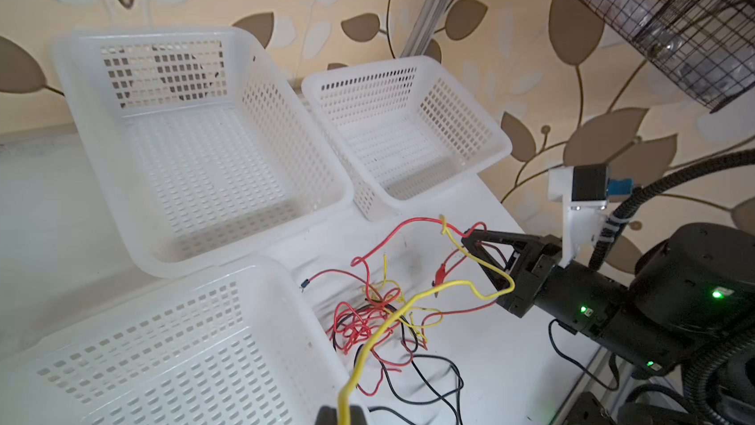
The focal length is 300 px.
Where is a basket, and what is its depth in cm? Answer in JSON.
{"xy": [218, 170], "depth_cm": 46.3}
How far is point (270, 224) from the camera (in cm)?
44.8
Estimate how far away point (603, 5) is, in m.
0.374
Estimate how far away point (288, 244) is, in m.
0.451
